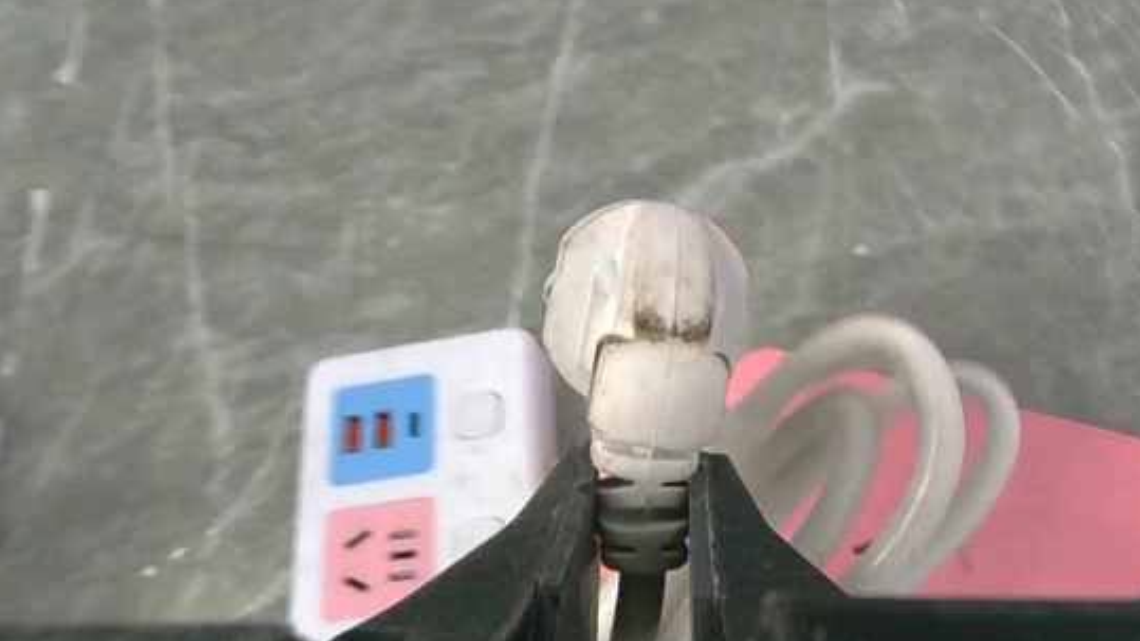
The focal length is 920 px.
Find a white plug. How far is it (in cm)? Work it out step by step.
Location: (646, 288)
Edge pixels: (600, 467), (676, 205)
Size in pixels = sqrt((676 - 600)^2 + (467 - 205)^2) = 273 px
Actual size ≈ 4.1 cm
Depth = focal length * actual size / size in pixels = 920 * 4.1 / 273 = 13.8 cm
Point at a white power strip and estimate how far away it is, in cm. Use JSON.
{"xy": [428, 426], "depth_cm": 29.1}
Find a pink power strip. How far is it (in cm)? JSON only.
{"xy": [1088, 525], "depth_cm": 24.0}
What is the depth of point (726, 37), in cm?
39.1
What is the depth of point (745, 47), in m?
0.388
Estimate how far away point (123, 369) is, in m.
0.352
